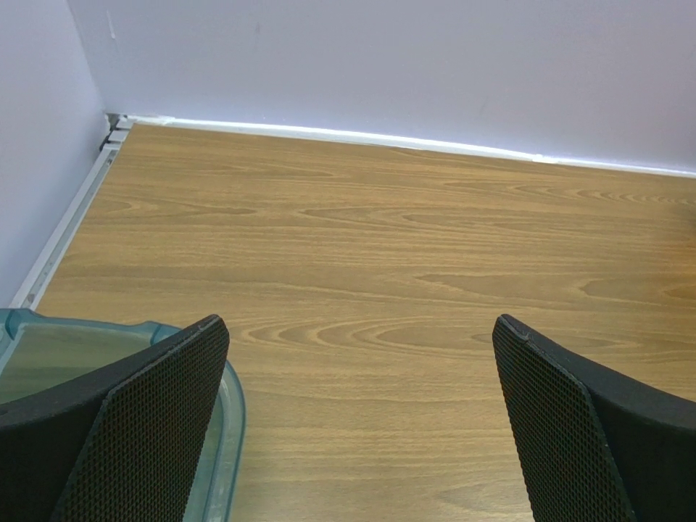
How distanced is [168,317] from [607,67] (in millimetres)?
606

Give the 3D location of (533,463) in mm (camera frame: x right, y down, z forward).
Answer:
(45, 49, 110)

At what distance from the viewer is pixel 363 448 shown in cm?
38.2

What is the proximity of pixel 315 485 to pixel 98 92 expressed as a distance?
0.56 m

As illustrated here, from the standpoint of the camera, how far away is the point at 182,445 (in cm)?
11.7

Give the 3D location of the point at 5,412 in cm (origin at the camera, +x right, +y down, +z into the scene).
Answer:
(-5.5, 2.4, 7.8)

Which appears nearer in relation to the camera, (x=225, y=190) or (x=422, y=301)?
(x=422, y=301)

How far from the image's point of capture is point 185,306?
45.7cm

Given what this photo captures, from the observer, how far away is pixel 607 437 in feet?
0.24

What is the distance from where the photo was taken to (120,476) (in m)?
0.09

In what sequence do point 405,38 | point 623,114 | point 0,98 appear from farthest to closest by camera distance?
point 623,114, point 405,38, point 0,98

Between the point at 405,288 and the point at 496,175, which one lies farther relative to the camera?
the point at 496,175

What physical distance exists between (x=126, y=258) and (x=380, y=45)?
1.260ft

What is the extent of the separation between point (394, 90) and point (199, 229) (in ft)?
1.01

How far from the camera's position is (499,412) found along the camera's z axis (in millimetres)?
412

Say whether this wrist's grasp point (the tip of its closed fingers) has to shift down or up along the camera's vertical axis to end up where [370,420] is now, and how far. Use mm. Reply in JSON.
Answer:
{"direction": "down", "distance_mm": 115}

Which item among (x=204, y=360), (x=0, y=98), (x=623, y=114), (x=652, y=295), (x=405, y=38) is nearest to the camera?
(x=204, y=360)

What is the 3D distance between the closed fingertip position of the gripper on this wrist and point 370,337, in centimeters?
30.9

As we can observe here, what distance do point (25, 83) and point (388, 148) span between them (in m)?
0.41

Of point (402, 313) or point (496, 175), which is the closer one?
point (402, 313)

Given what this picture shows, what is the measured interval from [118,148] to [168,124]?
0.07 m

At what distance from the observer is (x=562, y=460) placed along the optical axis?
0.303ft

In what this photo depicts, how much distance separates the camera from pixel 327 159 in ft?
2.05

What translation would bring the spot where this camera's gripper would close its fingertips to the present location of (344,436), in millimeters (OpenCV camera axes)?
(-7, 124, 239)

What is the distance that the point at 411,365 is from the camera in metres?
0.43

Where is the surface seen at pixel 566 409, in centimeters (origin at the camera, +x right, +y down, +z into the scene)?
(4.3, 3.0, 9.0)

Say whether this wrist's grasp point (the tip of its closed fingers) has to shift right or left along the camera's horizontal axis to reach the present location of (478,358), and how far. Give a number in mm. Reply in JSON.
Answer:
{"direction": "right", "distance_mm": 122}
